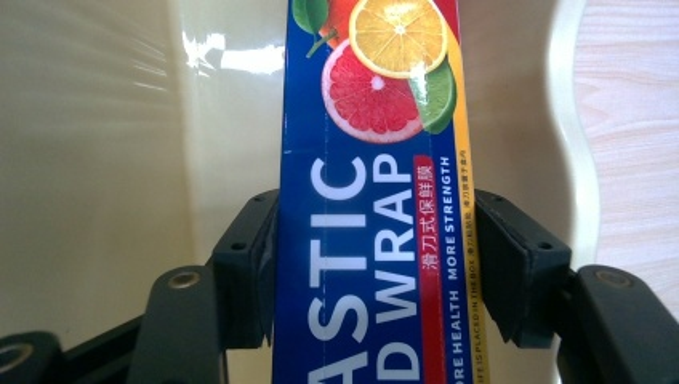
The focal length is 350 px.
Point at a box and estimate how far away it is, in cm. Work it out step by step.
Location: (380, 308)
Endpoints: (281, 192), (471, 192)
Apparent span = 471 - 281 = 190 px
Real span ≈ 4.9 cm
Distance = focal length * real span / apparent span = 350 * 4.9 / 190 = 9.0 cm
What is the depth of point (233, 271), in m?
0.070
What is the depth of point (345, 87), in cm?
9.5
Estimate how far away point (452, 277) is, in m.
0.085
